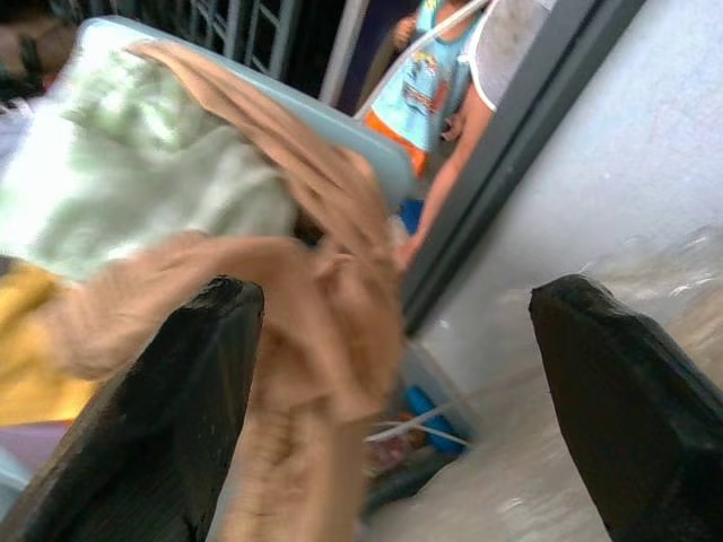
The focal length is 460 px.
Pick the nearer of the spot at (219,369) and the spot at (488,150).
the spot at (219,369)
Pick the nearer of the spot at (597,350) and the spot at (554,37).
the spot at (597,350)
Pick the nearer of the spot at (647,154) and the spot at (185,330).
the spot at (185,330)
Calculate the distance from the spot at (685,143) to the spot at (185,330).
about 71.6 centimetres
